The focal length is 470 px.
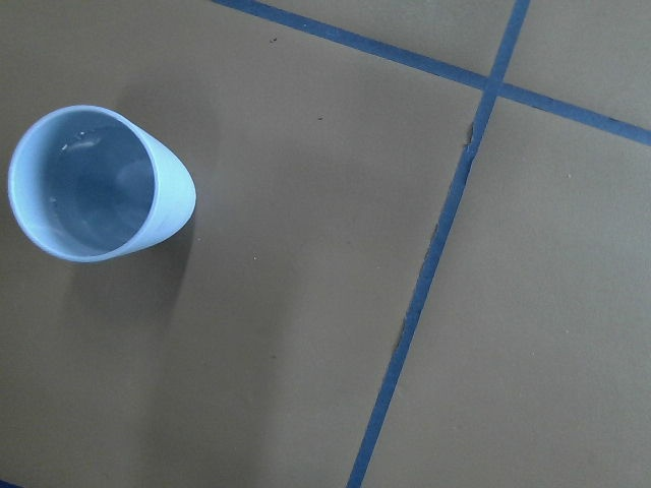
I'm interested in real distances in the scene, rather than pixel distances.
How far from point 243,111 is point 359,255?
0.436 feet

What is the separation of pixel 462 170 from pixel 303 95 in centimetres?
12.5

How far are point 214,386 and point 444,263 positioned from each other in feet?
0.62

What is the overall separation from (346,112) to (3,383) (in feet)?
1.06

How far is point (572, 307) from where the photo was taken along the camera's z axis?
0.34m

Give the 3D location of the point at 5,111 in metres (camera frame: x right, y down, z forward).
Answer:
(-0.234, -0.096, 0.341)

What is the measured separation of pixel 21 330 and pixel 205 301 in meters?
0.14

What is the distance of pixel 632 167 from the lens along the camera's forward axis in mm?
334

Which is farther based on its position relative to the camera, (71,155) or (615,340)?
(615,340)

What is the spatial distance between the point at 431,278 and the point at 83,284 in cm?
25.4

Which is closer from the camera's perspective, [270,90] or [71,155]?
[71,155]

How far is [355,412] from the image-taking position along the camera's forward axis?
13.57 inches

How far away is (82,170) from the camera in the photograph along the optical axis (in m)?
0.29

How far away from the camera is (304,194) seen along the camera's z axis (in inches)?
13.34

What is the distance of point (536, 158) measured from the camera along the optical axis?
0.34 metres

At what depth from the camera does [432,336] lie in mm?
342

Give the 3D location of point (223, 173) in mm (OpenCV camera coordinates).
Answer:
(-75, -50, 339)

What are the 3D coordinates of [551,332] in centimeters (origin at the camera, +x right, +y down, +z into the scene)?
(16.3, 6.6, 34.0)

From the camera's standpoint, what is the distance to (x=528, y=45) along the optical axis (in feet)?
1.09

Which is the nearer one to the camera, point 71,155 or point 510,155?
point 71,155

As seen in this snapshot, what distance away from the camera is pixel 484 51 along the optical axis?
33.2 cm
